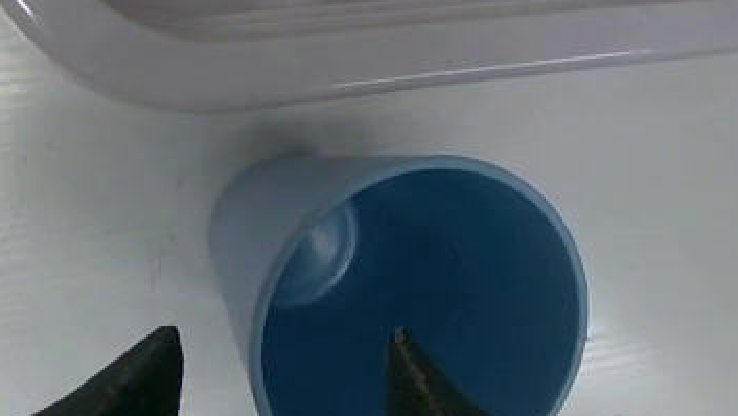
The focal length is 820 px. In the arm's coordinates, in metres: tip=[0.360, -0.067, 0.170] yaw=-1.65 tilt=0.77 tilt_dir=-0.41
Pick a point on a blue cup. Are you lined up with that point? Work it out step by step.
Blue cup: pixel (337, 253)
Going straight down, the gripper lands at: (242, 306)
Error right in the image ~ 0.065 m
Error up in the image ~ -0.012 m (as if seen from straight overhead; perspective puts the point's pixel above the landing spot)
Image right, in the arm's axes = (cos(yaw), sin(yaw)) = (cos(-1.65), sin(-1.65)) = (-0.079, -0.997)
Image up, in the arm's axes = (-sin(yaw), cos(yaw)) = (0.997, -0.079)
Move = error right * image right + error up * image up = 0.065 * (-0.079, -0.997) + (-0.012) * (0.997, -0.079) = (-0.017, -0.064) m
New position = tip + move = (0.360, -0.067) + (-0.017, -0.064) = (0.343, -0.131) m
Distance to move = sqrt((-0.017)**2 + (-0.064)**2) = 0.066 m
Lined up (within 0.02 m)? 0.066 >= 0.02, so no
